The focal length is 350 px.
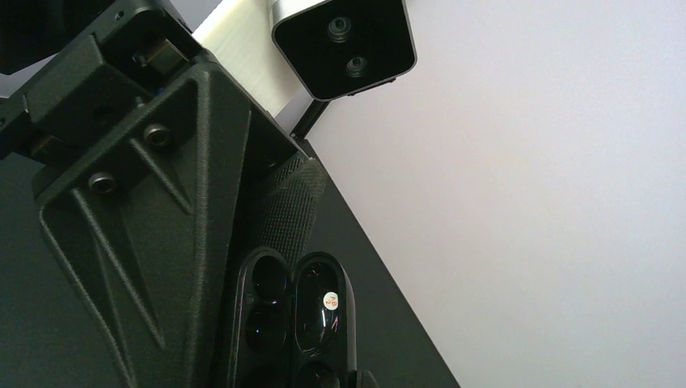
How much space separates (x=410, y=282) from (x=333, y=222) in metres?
0.213

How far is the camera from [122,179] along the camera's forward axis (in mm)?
98

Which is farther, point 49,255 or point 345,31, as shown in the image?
point 49,255

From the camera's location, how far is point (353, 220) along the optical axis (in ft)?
2.774

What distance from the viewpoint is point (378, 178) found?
82.2 cm

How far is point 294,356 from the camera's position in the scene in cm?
10.9

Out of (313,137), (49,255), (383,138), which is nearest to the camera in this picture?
(49,255)

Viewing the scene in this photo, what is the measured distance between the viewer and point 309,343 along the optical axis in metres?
0.109

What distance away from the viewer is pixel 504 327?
0.632m

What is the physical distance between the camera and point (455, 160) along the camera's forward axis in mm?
697

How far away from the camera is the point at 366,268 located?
2.470 ft

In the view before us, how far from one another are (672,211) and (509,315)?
0.289 metres

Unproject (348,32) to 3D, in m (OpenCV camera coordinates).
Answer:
(0.003, -0.053, 0.114)

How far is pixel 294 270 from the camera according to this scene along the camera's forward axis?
0.398ft

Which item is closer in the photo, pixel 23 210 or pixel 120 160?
pixel 120 160

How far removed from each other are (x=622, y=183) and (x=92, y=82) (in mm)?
651

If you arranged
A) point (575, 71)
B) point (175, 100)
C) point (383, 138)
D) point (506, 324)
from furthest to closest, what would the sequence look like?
point (383, 138) → point (506, 324) → point (575, 71) → point (175, 100)

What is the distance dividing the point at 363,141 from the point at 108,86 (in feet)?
2.539

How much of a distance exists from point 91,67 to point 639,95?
66.5 centimetres

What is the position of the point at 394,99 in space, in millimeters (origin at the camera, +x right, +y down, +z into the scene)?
(125, -216, 793)

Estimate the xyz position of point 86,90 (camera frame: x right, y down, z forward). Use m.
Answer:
(-0.069, -0.029, 0.095)

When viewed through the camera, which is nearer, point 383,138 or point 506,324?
point 506,324

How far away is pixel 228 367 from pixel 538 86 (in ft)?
2.192
